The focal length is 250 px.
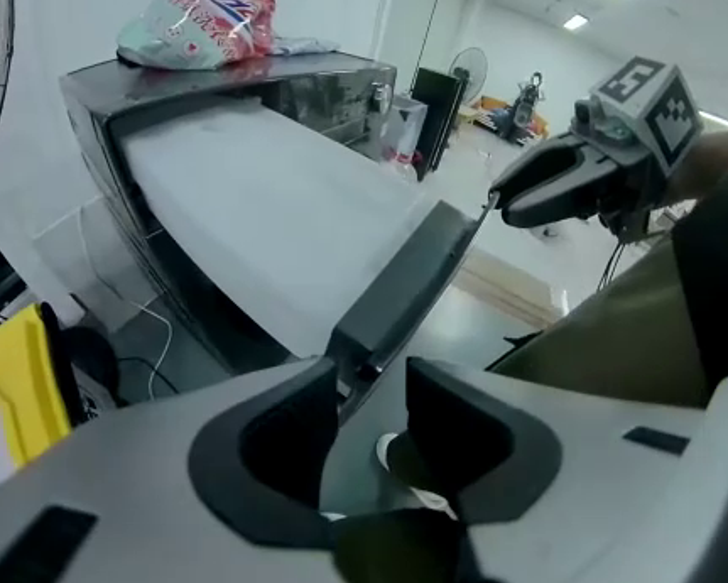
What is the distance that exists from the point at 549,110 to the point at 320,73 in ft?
17.10

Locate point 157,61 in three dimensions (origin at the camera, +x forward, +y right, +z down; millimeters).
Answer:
(185, -271, -274)

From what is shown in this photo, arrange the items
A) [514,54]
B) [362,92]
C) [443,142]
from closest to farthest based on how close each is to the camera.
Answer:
[362,92]
[443,142]
[514,54]

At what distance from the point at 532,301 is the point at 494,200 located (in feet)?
5.69

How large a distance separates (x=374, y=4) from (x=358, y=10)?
0.696 feet

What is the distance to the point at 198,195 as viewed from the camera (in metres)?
0.17

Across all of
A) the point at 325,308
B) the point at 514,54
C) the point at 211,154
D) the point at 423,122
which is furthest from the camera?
the point at 514,54

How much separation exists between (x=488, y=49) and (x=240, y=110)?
527.3 cm

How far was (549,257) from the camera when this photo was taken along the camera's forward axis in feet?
6.55

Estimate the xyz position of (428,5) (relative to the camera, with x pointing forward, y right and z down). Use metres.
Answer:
(1.726, 0.749, -3.227)

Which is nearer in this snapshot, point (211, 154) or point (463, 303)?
point (211, 154)

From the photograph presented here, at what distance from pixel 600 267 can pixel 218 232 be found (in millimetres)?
3209

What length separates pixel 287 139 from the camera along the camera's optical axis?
0.740ft

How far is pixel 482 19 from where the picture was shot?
8.329 feet

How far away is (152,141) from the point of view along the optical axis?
17.2 centimetres

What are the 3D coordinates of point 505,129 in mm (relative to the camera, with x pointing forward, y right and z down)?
(3610, 2618, -2848)

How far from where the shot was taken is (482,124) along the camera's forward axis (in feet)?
12.87

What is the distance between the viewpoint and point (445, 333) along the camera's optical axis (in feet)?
4.21

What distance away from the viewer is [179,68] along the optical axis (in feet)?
0.68

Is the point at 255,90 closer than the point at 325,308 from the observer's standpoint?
No

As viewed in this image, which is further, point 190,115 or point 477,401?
point 190,115

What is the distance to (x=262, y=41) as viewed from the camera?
298 mm

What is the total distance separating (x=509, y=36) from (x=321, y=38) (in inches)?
169.33
